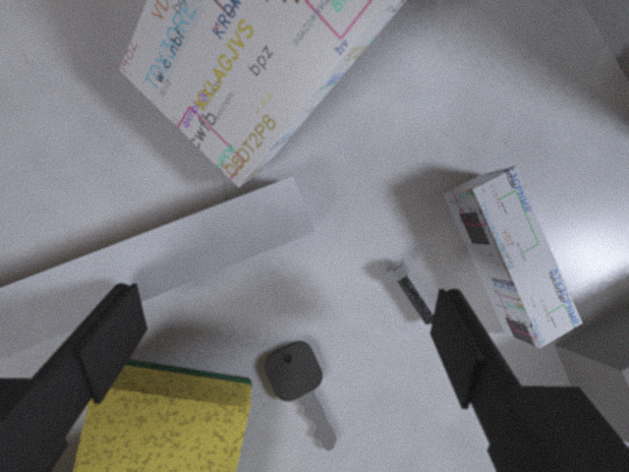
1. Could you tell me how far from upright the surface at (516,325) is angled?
0°
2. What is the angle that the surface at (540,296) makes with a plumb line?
90°
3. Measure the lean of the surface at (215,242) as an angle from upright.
90°
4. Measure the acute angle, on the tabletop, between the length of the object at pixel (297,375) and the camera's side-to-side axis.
65°
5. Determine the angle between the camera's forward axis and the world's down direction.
8°
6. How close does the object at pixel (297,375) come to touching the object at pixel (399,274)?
4.7 centimetres
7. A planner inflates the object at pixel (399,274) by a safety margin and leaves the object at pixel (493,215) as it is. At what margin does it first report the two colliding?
3.1 centimetres
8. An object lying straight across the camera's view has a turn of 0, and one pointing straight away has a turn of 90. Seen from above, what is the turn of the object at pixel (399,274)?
56°
